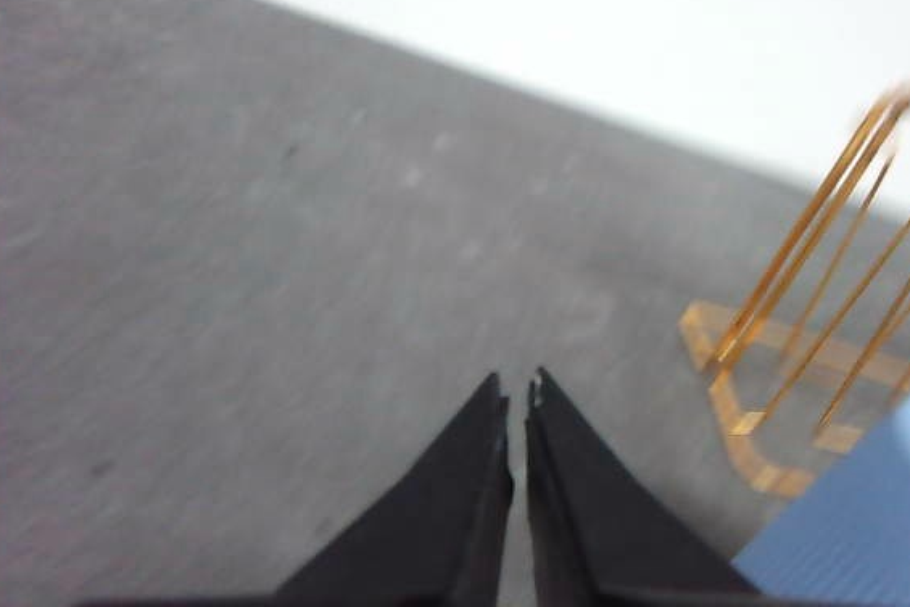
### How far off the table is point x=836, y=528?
about 0.072 meters

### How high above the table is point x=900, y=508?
about 0.093 meters

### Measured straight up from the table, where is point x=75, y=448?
about 0.000 meters

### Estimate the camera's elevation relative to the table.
about 0.215 meters

